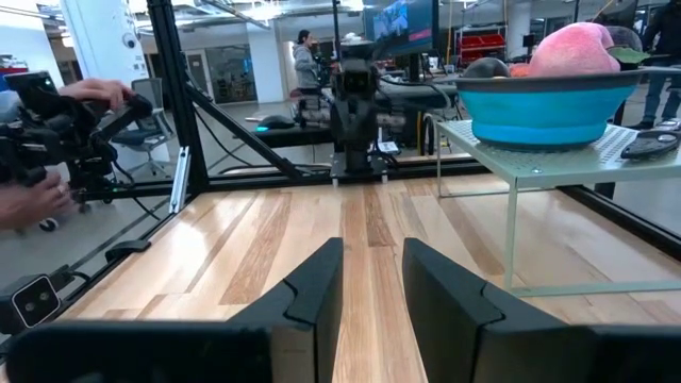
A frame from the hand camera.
Along the camera's viewing axis, the spot at pixel [619, 234] is 474 mm out.
Along the camera's viewing axis, the spot at pixel [105, 20] is 3504 mm out.
Along the camera's viewing axis, the spot at pixel [430, 230] is 525 mm out.
Along the camera's viewing axis, the spot at pixel [196, 18] is 4044 mm out.
Along the camera's viewing axis, the spot at pixel [426, 98] is 1162 mm out.
Along the camera's viewing axis, the spot at pixel [185, 159] is 726 mm out.
The spot at pixel [371, 255] has a depth from the camera of 471 mm.
The Euclidean distance from the spot at pixel [105, 20] to the spot at pixel [185, 159] measures 3876 mm.
